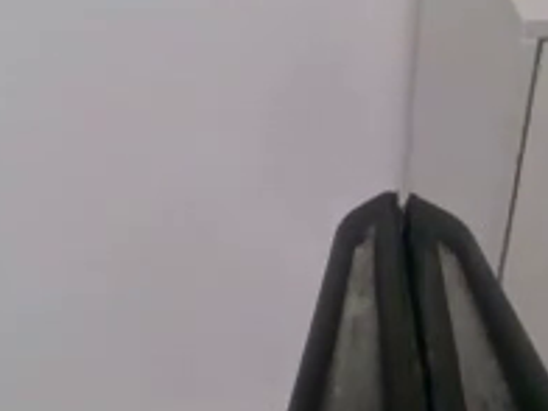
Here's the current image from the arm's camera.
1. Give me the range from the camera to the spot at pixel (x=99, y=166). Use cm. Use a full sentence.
In camera coordinates, the spot at pixel (x=99, y=166) has a depth of 86.9 centimetres.
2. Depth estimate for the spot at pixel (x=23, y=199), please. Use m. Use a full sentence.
Relative to the camera, the spot at pixel (x=23, y=199) sits at a depth of 0.887 metres.
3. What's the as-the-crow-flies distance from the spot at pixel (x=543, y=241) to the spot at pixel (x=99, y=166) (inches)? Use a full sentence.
The straight-line distance between the spot at pixel (x=543, y=241) and the spot at pixel (x=99, y=166) is 18.3 inches.
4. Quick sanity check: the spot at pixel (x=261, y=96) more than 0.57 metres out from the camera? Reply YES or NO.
YES
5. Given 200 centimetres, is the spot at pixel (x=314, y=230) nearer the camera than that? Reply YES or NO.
YES
